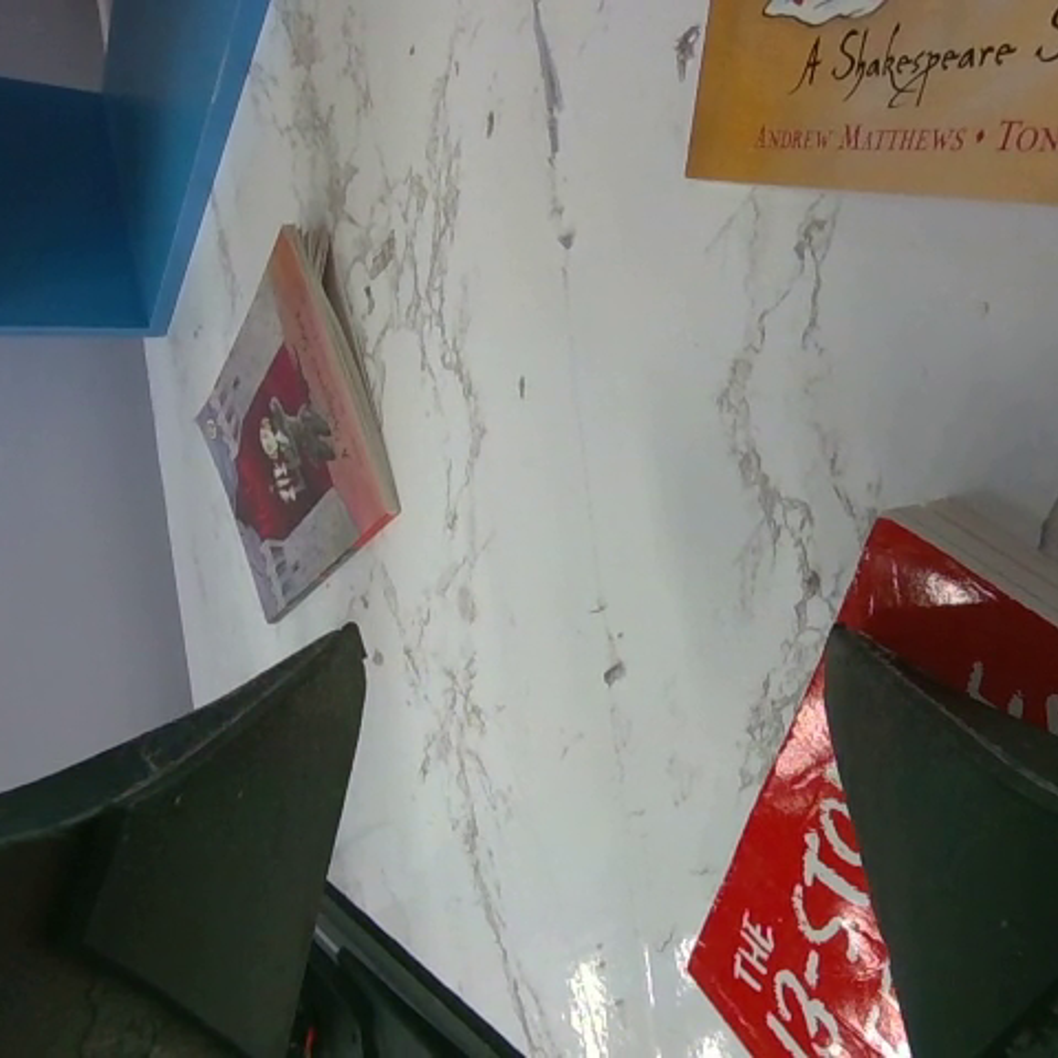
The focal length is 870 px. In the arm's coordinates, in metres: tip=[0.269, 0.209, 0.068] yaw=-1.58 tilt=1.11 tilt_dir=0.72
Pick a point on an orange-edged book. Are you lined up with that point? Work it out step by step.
Orange-edged book: at (287, 419)
Spot straight below the gripper: (806, 606)
Offset right in the picture ≈ -0.295 m
Offset up in the picture ≈ 0.039 m
Picture right, in the arm's axes = (cos(yaw), sin(yaw)) = (cos(-1.58), sin(-1.58)) = (-0.009, -1.000)
Picture up, in the arm's axes = (-sin(yaw), cos(yaw)) = (1.000, -0.009)
Move = offset right × picture right + offset up × picture up = -0.295 × (-0.009, -1.000) + 0.039 × (1.000, -0.009) = (0.042, 0.295) m
Target = tip + move = (0.269, 0.209) + (0.042, 0.295) = (0.311, 0.504) m
Distance to move = √(0.042² + 0.295²) = 0.298 m
Lined up (within 0.02 m)? 0.298 ≥ 0.02, so no
